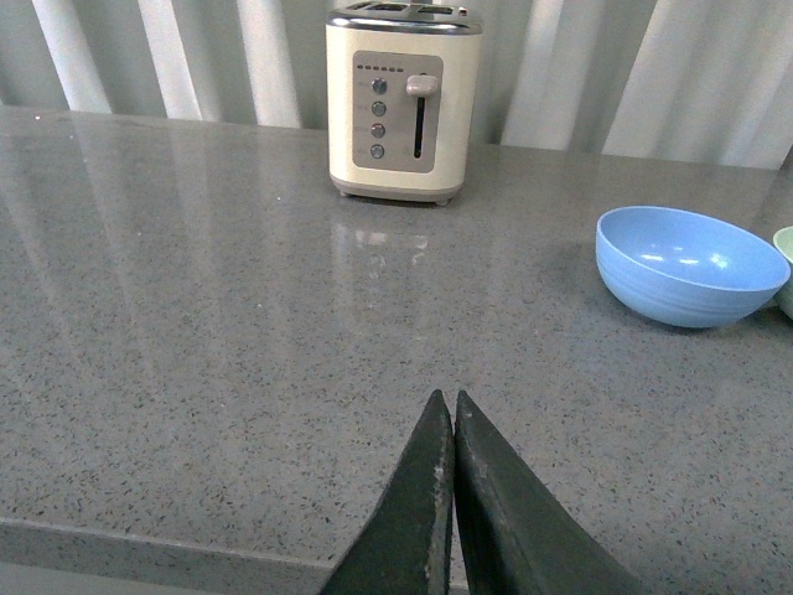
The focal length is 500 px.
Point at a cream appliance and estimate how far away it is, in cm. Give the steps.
Pixel: (403, 61)
Endpoints: (328, 93), (471, 107)
Span in pixels = √((471 - 328)² + (107 - 93)²) = 144 px
Real span ≈ 14.1 cm
Depth = focal length × real span / span in pixels = 500 × 14.1 / 144 = 49.0 cm
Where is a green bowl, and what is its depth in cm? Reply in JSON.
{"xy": [783, 238], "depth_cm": 39.4}
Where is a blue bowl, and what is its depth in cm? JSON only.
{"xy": [687, 269], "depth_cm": 41.2}
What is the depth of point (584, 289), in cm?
41.2
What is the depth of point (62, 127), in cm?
74.8
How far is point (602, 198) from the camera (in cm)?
59.6
